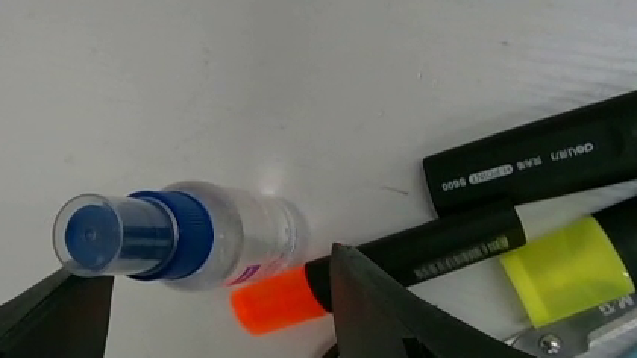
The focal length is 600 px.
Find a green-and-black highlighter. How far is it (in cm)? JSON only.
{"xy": [580, 152], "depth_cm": 19.2}
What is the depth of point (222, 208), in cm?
16.1
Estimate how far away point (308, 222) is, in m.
0.24
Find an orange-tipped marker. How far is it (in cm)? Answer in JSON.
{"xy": [276, 304], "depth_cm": 22.3}
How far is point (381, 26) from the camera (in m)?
0.23
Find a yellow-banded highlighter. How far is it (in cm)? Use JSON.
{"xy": [572, 255], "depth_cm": 19.2}
